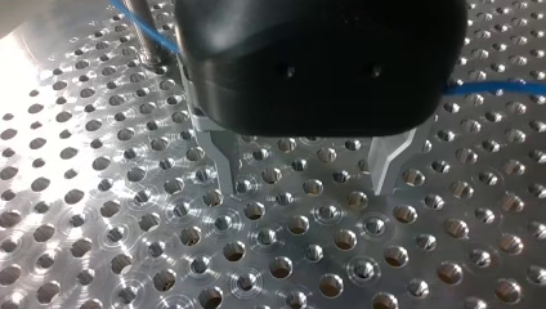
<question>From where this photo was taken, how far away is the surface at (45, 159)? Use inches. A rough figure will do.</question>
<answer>About 8 inches</answer>
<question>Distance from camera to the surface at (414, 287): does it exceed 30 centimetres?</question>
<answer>No</answer>
